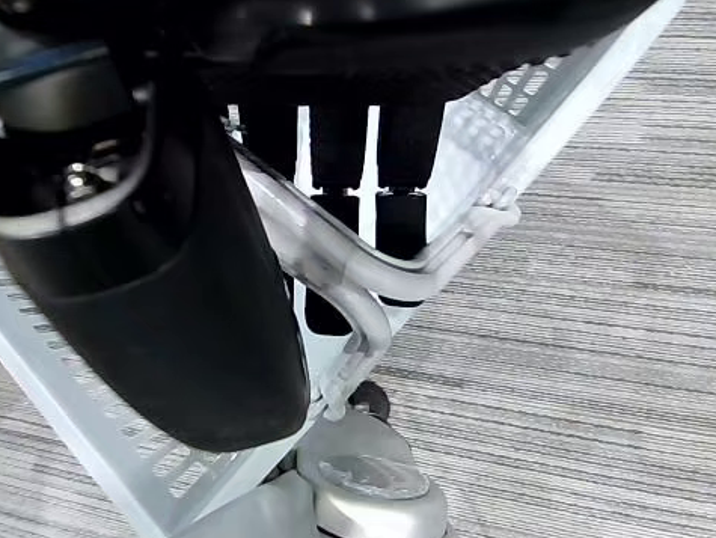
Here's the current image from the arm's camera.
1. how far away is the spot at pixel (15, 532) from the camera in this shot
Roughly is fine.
0.62 metres.
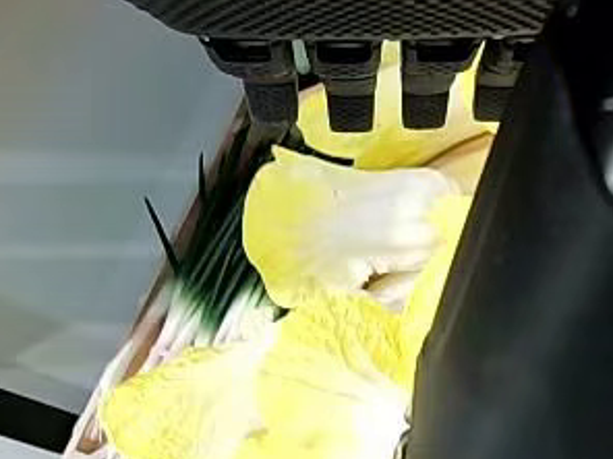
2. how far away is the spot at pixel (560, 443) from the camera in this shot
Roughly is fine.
0.06 metres.
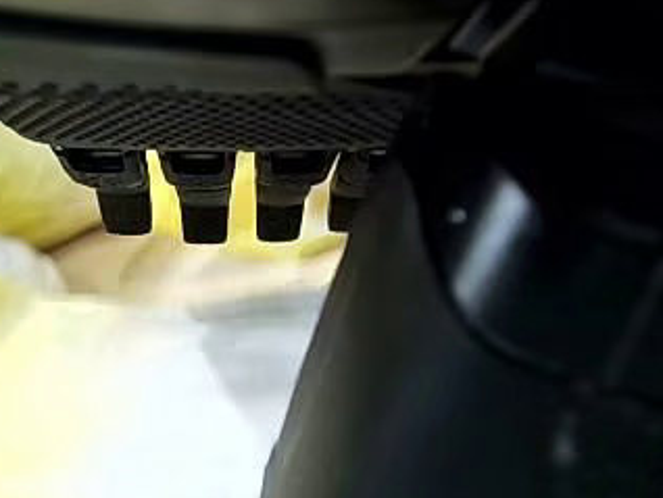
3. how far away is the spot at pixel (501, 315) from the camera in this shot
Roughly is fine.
0.06 metres.
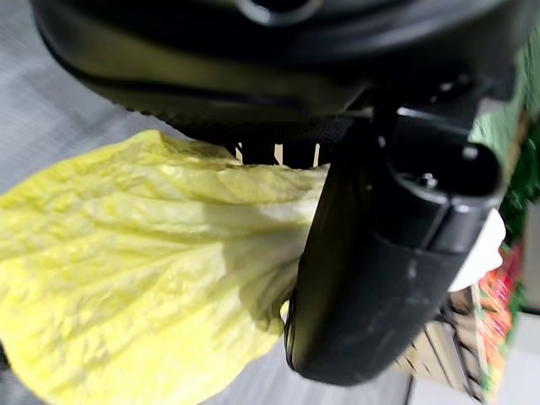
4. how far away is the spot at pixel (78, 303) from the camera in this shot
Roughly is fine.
0.09 metres.
